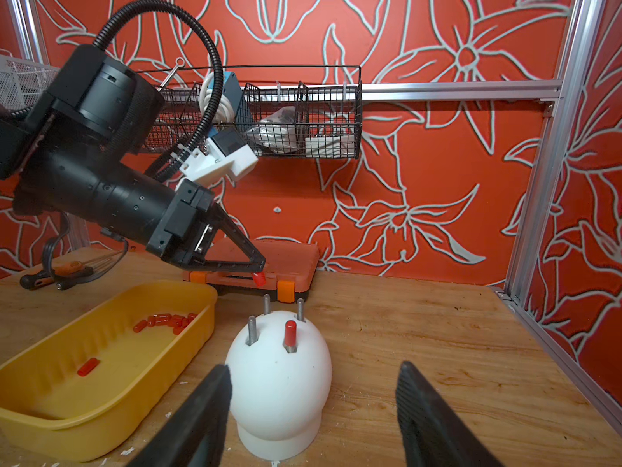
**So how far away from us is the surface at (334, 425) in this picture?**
11.7 inches

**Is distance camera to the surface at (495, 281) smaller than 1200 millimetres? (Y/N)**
Y

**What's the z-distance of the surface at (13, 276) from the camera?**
24.6 inches

